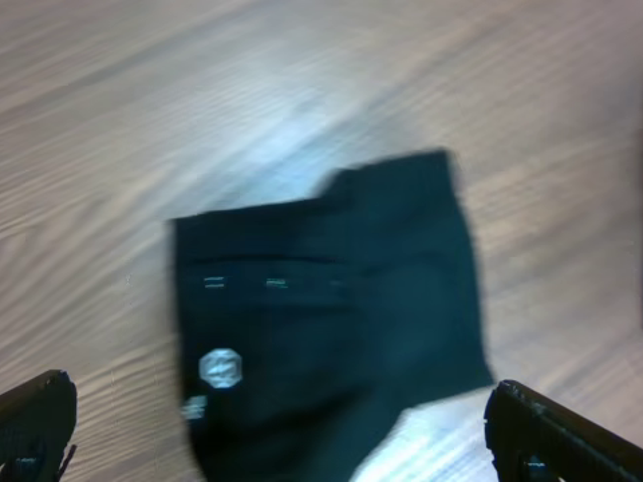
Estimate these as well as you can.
The surface at <405, 221> is less than 10 inches from camera, true?
(a) No
(b) Yes
(a)

How far does the camera sit from the surface at <406, 240>?
(a) 27 inches
(b) 14 inches
(b)

Determine whether the surface at <110, 101> is positioned farther from the camera than the surface at <532, 462>.
(a) Yes
(b) No
(a)

Compute the depth of the surface at <288, 52> in camera coordinates.
(a) 14 inches
(b) 25 inches
(a)

Tell me the distance from the camera to the surface at <288, 275>.
(a) 8 inches
(b) 13 inches
(c) 19 inches
(b)

What depth would a depth sensor at the camera report for the surface at <216, 177>?
(a) 13 inches
(b) 8 inches
(c) 5 inches
(d) 3 inches
(a)

Give an estimate of the distance between the surface at <216, 177> and the surface at <288, 52>.
(a) 5 inches
(b) 2 inches
(c) 9 inches
(a)

